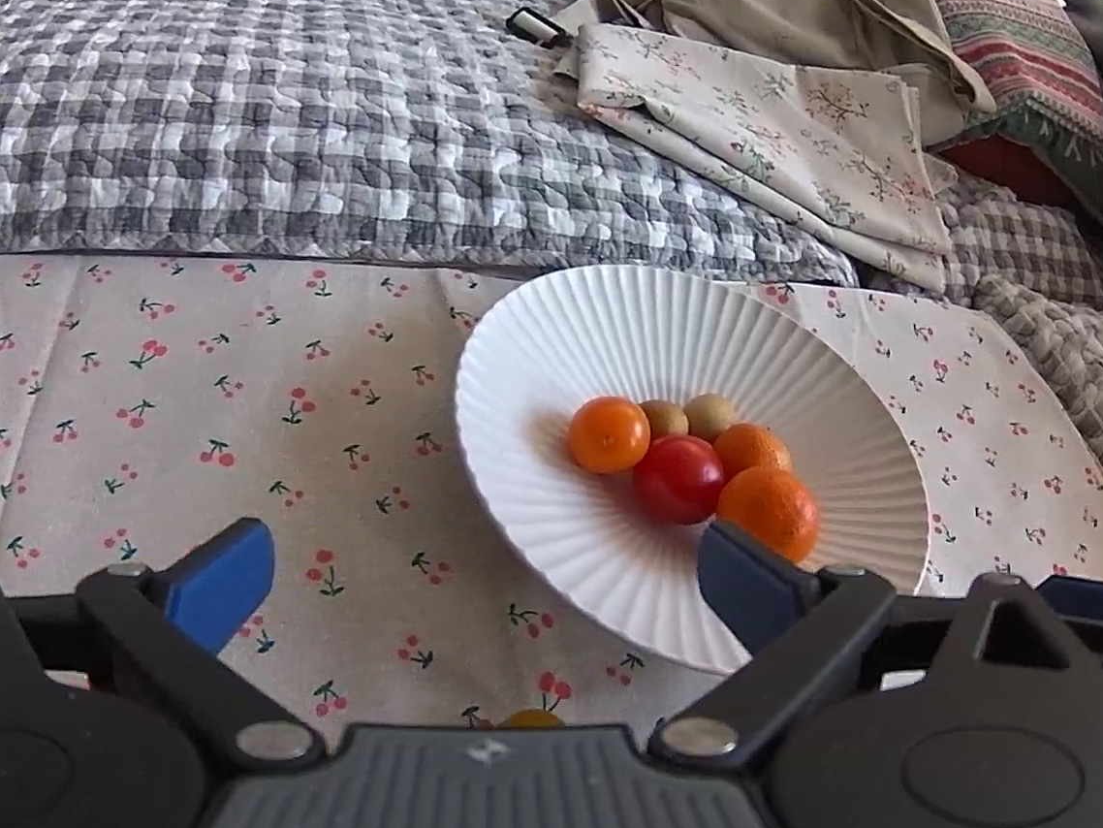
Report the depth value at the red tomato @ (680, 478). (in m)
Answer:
0.275m.
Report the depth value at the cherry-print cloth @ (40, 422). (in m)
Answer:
0.264m.
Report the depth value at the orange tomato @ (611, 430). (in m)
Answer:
0.275m.
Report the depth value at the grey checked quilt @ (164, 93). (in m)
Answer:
0.359m.
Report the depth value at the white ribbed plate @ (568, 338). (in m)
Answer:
0.328m.
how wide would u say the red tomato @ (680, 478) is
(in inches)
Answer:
1.5in.
